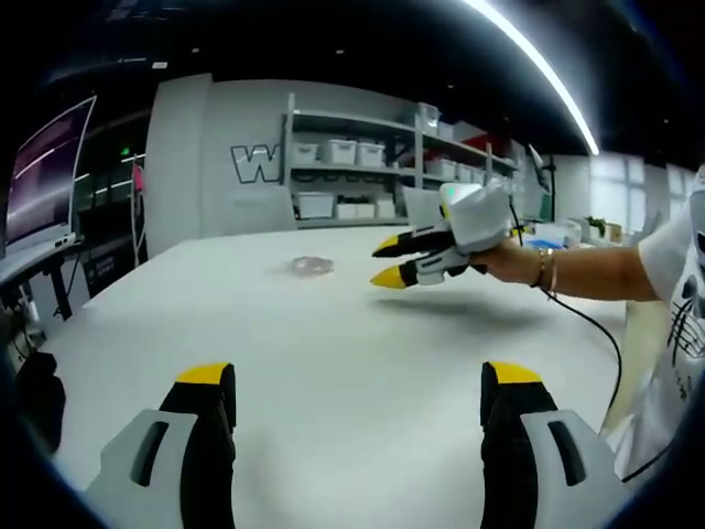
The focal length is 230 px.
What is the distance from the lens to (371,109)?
2.919m

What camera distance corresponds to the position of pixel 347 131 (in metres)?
2.575

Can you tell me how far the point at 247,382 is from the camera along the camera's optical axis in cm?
15.5

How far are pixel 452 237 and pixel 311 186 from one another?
9.085 ft

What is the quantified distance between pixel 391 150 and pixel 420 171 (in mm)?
770

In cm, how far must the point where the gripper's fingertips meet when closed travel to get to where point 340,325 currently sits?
13.3

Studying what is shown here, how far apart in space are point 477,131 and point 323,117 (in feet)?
11.048

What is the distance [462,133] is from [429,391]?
4.591 meters

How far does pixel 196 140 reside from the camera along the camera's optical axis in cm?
185.6

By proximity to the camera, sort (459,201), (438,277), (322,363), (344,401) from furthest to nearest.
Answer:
(438,277) > (459,201) > (322,363) > (344,401)

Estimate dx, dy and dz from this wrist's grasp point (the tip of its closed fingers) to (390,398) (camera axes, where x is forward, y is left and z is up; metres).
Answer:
(0.024, -0.027, -0.047)

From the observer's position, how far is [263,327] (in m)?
0.242

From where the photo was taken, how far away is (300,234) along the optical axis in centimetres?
98.9

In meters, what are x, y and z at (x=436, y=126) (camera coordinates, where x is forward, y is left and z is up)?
(2.621, -1.083, 1.857)

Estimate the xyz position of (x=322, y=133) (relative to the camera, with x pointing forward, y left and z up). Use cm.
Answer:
(256.3, 42.5, 161.5)

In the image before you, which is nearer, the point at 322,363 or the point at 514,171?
the point at 322,363

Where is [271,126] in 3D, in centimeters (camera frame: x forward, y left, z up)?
(240.4, 105.7, 171.4)

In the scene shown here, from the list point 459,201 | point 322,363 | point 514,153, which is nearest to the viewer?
point 322,363

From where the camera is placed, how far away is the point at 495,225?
0.215 meters

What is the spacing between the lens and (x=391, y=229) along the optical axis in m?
1.153

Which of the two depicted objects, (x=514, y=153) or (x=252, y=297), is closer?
(x=252, y=297)

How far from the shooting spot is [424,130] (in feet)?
8.391

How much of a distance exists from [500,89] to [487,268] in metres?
3.808

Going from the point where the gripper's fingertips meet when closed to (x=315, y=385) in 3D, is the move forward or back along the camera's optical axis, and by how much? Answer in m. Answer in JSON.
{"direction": "forward", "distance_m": 0.037}

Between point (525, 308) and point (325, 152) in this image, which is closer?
point (525, 308)

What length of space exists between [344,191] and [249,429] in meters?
3.089

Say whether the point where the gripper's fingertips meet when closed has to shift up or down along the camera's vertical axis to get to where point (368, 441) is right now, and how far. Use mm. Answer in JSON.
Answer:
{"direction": "down", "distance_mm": 57}
